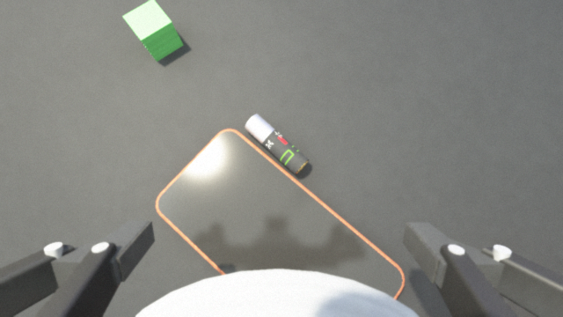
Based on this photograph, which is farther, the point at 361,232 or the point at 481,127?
the point at 481,127

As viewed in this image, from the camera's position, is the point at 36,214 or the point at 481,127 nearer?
the point at 36,214

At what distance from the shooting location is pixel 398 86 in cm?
21.1

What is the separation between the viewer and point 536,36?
0.225 metres

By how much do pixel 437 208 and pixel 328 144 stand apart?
0.089m

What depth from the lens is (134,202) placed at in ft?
0.605

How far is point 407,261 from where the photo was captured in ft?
0.585

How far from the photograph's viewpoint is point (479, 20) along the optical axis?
8.96 inches

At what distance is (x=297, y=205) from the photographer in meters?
0.178

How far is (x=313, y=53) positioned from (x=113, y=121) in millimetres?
165

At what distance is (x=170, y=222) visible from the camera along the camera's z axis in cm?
17.4

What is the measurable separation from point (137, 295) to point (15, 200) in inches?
4.35

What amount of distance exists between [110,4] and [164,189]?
17.2 centimetres

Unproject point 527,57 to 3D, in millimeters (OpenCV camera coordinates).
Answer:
(205, -84, 219)

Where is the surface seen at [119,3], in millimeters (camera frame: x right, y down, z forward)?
(-139, -133, 225)

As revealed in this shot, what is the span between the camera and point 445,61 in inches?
8.55

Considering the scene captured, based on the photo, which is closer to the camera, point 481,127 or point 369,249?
point 369,249

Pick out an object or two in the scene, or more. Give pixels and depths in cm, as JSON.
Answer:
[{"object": "cube", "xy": [154, 29], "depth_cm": 19.0}, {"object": "phone", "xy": [266, 219], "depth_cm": 17.5}, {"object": "battery", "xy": [276, 143], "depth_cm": 18.2}]
